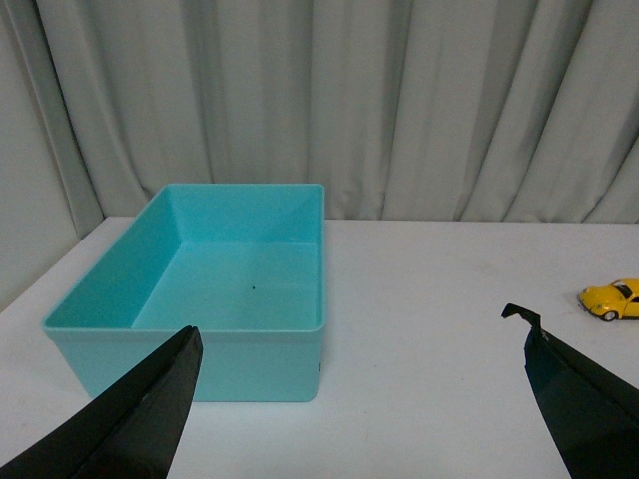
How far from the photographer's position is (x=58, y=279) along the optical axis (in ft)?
1.822

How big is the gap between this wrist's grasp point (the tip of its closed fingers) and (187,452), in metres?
0.309

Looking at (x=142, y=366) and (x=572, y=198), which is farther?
(x=572, y=198)

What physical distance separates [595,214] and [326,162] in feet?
1.537

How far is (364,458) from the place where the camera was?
33.8 cm

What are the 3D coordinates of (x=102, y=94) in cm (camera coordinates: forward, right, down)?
(56.8, -31.2, -21.7)

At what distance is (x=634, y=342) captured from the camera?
0.465 m

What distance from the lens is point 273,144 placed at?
1.996ft

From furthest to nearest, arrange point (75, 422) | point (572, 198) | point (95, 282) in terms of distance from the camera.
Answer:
point (572, 198)
point (95, 282)
point (75, 422)

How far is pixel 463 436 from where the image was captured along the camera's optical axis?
0.358 m

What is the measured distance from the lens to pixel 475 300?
525 mm

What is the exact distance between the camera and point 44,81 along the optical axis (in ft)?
1.813

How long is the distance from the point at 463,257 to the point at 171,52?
1.707 feet

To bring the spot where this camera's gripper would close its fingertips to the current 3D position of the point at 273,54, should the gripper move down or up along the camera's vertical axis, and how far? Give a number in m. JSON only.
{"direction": "up", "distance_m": 0.285}

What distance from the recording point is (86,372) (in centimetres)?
34.8

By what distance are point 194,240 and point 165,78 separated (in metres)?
0.239

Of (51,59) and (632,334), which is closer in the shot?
(632,334)

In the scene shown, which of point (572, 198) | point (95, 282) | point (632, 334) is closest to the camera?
point (95, 282)

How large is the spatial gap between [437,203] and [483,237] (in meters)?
0.112

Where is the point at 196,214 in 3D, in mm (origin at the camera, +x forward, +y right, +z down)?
(603, -186, -47)

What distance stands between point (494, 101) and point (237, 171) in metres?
0.405

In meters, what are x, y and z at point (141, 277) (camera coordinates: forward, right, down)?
(0.503, -0.225, 0.041)

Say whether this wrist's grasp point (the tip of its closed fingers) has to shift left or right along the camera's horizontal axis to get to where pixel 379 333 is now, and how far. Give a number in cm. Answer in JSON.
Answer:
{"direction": "right", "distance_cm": 6.2}

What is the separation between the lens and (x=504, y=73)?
56.7cm

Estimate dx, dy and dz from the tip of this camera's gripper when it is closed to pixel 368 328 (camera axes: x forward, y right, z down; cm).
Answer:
(37.2, 5.0, 7.8)

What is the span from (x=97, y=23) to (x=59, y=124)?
15.6 centimetres

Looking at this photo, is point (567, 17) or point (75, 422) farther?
point (567, 17)
